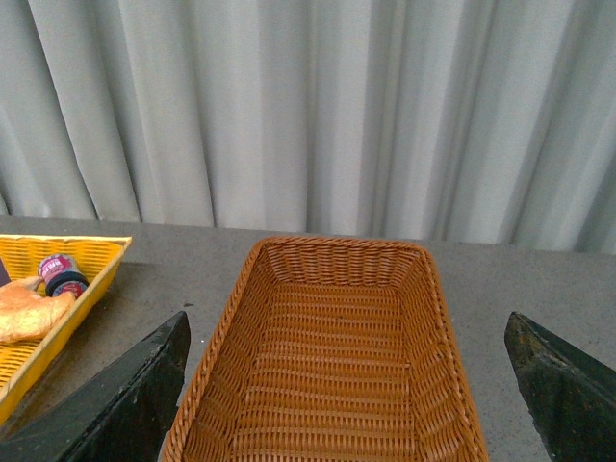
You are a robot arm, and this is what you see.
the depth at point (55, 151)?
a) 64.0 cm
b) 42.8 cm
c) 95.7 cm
a
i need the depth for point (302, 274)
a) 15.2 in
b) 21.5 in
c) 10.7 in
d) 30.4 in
b
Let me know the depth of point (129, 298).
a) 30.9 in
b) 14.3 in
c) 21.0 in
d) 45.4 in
c
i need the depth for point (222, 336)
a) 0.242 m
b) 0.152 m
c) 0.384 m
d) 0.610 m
c
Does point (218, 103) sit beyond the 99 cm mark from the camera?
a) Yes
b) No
b
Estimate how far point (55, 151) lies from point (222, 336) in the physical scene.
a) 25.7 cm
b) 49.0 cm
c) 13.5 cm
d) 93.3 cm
b
